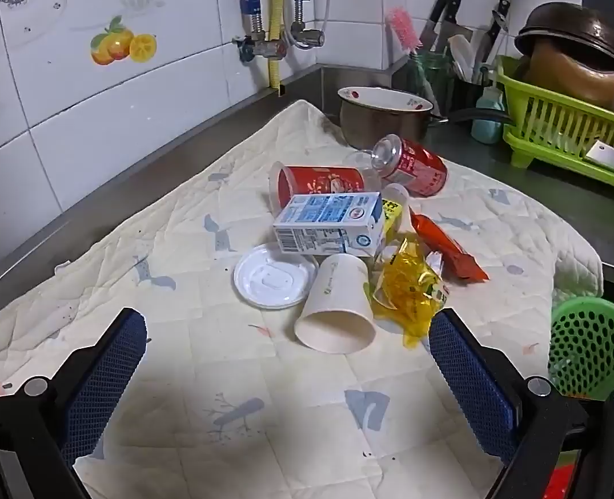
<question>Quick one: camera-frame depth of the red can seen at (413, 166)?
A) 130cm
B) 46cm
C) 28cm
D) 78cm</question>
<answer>B</answer>
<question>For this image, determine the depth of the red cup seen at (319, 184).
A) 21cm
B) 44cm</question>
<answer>B</answer>
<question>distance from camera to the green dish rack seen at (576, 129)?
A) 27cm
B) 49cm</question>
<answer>B</answer>
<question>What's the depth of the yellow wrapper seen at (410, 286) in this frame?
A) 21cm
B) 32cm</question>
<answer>B</answer>
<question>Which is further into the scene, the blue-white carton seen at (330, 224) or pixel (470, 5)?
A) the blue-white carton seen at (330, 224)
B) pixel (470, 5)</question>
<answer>B</answer>
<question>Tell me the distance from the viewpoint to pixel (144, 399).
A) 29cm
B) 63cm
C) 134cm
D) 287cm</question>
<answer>A</answer>
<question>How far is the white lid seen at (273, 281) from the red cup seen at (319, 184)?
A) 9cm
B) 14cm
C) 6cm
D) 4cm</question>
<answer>B</answer>
